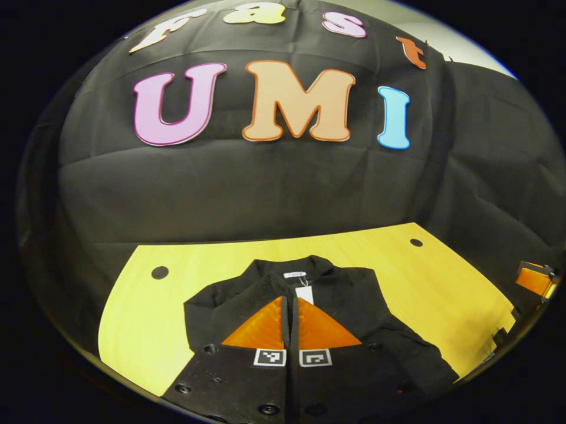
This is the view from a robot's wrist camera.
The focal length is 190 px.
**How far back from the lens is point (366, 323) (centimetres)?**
26.3 cm.

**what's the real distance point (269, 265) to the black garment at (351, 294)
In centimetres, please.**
20.9 cm.

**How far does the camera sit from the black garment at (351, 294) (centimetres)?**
34.0 cm.

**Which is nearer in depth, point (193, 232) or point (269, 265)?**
Point (269, 265).

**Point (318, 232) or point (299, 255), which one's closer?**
Point (299, 255).

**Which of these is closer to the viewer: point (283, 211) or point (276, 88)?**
Point (276, 88).

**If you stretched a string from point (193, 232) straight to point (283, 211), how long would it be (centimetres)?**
30.3 cm.

